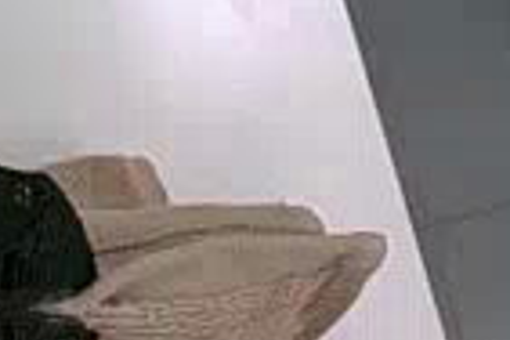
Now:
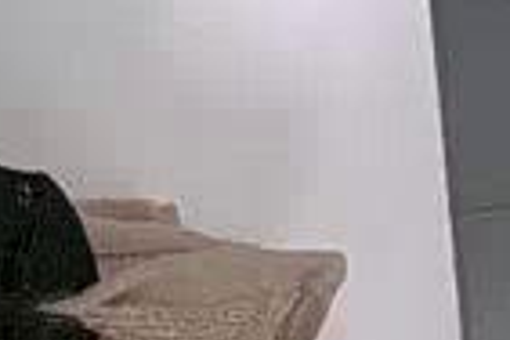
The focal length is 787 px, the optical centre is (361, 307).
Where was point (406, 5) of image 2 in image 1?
out of view
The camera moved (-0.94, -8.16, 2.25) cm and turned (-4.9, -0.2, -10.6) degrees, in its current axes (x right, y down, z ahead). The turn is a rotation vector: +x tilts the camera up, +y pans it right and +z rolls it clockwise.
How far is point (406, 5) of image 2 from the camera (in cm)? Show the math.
In image 1: out of view, so can't triangulate
Depth by eye ~ 38.8 cm
